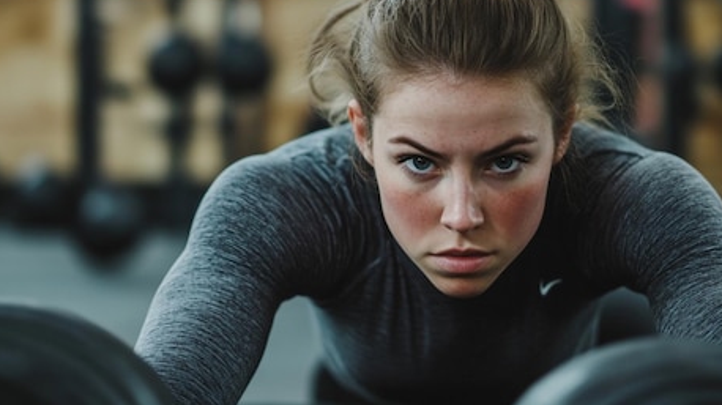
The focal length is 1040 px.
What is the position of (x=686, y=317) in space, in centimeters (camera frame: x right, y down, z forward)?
(25, 9, 80)

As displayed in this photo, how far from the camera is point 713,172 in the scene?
18.7ft

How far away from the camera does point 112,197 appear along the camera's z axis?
3.37 metres

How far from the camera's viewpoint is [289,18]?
5933 millimetres

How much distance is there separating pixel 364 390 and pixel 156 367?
47cm

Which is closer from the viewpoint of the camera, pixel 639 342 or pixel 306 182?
pixel 639 342

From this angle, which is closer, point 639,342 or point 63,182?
point 639,342

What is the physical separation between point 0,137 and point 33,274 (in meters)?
2.83

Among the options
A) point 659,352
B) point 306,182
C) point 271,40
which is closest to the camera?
point 659,352

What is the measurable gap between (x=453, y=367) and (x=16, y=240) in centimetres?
396

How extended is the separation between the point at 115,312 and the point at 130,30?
3.46m

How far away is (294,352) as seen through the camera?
2.30m

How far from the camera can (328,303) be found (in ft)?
3.30

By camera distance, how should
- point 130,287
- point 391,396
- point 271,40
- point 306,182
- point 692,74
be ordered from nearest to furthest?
point 306,182
point 391,396
point 130,287
point 692,74
point 271,40

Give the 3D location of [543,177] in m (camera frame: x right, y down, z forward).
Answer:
(0.14, -0.02, 0.80)

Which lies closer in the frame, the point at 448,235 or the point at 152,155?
the point at 448,235

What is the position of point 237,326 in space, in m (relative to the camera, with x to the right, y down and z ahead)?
(-0.10, 0.10, 0.81)

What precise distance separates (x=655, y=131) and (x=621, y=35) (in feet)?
4.38

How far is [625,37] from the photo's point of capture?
283 centimetres

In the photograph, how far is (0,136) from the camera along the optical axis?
606cm

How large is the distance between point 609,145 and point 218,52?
3.25m

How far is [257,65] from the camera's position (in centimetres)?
404

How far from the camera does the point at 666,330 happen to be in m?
0.82
